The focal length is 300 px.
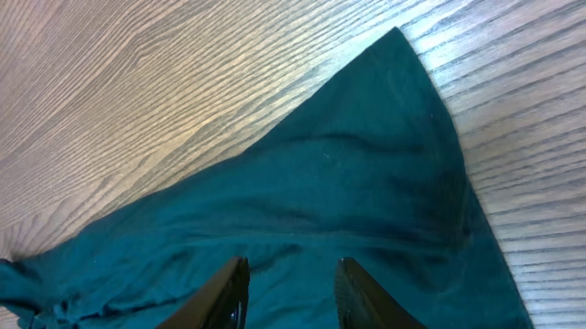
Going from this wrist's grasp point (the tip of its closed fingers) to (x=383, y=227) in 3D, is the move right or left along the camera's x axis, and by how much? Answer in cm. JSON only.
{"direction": "right", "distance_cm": 6.2}

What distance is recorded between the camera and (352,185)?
20.1cm

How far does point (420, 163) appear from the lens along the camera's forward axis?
0.597 feet

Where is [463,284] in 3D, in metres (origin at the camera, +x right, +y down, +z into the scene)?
(0.110, 0.078, 0.187)

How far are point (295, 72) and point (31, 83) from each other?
0.347m

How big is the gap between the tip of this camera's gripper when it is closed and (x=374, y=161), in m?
0.117

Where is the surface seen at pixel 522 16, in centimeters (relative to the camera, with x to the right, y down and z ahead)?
(12.0, -7.6, 15.3)

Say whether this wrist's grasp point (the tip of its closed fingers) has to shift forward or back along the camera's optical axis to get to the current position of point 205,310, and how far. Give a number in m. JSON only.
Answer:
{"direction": "back", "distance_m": 0.035}

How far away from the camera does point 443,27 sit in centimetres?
16.8

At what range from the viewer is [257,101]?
0.228m

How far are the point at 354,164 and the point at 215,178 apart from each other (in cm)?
11.7

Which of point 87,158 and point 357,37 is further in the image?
point 87,158

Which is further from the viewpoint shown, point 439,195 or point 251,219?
point 251,219

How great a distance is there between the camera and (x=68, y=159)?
353 millimetres

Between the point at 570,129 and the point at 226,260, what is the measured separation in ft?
0.836

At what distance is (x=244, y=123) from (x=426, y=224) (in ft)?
0.490

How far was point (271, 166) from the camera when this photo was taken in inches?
8.73

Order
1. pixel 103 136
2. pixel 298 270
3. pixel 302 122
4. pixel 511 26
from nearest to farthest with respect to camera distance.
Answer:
pixel 511 26 → pixel 302 122 → pixel 298 270 → pixel 103 136

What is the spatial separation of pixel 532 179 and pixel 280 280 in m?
0.186

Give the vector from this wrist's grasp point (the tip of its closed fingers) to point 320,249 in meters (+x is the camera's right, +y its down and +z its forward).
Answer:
(0.023, 0.030, 0.126)

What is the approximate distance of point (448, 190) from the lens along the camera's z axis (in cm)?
18.1

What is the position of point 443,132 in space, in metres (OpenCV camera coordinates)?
(0.091, -0.018, 0.175)

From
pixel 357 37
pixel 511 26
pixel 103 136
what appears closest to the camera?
pixel 511 26

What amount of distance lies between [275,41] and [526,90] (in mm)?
156

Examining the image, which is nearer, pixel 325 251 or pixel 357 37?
pixel 357 37

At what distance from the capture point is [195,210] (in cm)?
26.2

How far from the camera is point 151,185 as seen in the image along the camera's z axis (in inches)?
11.77
